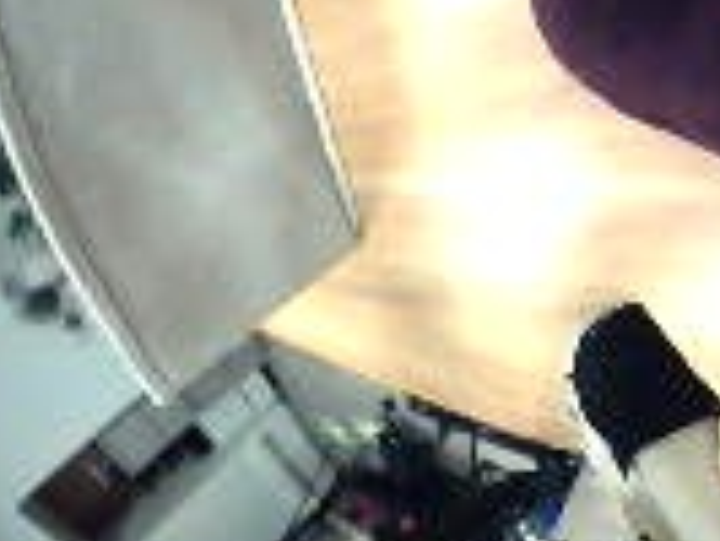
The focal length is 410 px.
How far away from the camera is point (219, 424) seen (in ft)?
10.561

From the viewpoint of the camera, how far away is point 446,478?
2318 millimetres

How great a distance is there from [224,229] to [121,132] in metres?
0.068

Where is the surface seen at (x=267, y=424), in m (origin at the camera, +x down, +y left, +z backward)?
(1.338, 0.824, -3.524)

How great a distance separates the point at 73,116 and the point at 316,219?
0.141m

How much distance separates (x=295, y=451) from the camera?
3.733 meters

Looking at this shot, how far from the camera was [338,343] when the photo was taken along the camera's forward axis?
41.1 centimetres

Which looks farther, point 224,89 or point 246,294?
point 246,294

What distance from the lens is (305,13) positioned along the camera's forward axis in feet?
0.673

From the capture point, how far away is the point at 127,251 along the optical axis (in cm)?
17.5

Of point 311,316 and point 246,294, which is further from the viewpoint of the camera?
point 311,316

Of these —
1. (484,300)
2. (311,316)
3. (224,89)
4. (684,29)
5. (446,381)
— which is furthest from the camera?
(311,316)

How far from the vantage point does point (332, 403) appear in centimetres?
305.0

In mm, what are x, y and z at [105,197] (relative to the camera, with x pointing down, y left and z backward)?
(-28, 110, -163)

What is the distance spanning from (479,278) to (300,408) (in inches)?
147.45

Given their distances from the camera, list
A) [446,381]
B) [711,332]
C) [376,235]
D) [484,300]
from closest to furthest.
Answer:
[711,332] < [484,300] < [376,235] < [446,381]

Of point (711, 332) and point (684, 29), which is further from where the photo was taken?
point (711, 332)

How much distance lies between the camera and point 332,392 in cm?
288.6

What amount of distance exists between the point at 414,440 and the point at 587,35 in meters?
2.624

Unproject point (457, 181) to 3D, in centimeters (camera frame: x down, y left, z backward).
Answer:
(-4.5, -4.9, -20.2)

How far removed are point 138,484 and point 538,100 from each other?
12.448 feet

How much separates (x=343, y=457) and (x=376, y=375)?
3.715m

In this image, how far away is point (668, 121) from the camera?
0.246ft
